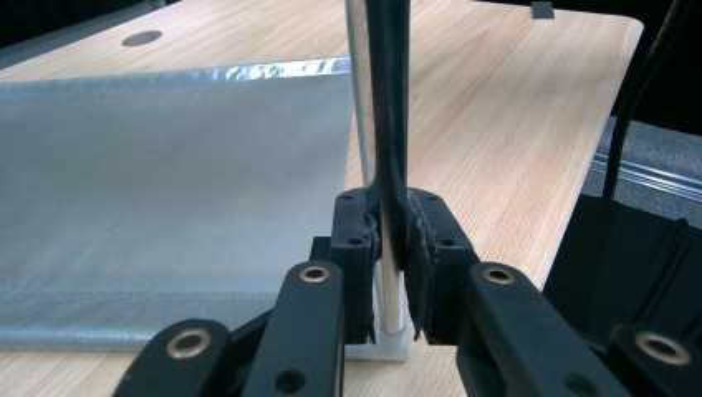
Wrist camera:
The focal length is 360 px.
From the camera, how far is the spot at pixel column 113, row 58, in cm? 41.9 centimetres
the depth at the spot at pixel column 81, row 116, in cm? 32.8 centimetres
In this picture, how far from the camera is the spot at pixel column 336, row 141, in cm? 26.2 centimetres
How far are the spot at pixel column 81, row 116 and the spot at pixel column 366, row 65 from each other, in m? 0.366 metres
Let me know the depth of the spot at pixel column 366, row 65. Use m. 0.066 metres
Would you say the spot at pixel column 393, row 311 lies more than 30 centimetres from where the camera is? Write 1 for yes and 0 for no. 0
